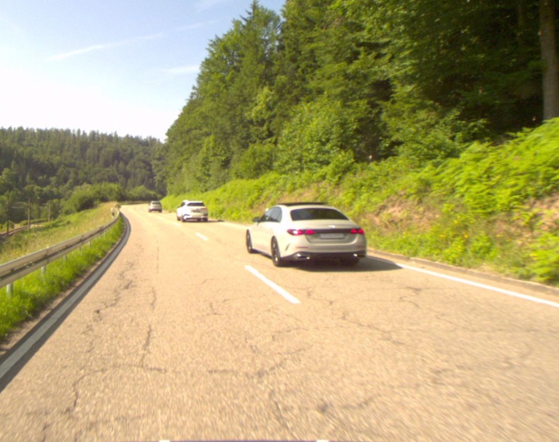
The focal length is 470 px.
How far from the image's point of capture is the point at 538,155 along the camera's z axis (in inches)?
494

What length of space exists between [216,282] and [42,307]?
12.0 feet

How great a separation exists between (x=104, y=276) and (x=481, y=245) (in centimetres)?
819

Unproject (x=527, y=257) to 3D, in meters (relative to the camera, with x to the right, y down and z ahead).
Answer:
(4.26, 0.65, 9.92)

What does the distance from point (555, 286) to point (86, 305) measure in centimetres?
745

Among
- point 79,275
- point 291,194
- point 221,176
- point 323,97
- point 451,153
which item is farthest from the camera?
point 221,176

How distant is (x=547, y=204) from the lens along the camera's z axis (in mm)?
10737

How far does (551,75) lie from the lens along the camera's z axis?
1629 centimetres

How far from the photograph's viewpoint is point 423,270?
1170 cm

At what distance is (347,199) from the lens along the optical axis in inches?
858

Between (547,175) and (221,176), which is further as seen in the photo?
(221,176)

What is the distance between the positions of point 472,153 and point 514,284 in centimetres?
632

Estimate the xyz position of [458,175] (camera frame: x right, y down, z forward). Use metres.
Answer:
(4.63, -1.29, 14.64)

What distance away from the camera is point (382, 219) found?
16.1 meters

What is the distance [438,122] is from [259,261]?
11585 mm

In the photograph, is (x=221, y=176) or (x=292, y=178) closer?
(x=292, y=178)

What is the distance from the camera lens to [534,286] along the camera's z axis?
29.4 feet

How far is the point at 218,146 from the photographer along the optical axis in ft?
218

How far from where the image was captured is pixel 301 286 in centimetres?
945

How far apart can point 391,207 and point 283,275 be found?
278 inches

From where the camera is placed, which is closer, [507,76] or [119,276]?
[119,276]

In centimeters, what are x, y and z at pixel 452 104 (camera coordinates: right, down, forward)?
(645, -468, 2084)

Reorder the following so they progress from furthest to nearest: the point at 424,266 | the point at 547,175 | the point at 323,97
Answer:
the point at 323,97 → the point at 424,266 → the point at 547,175
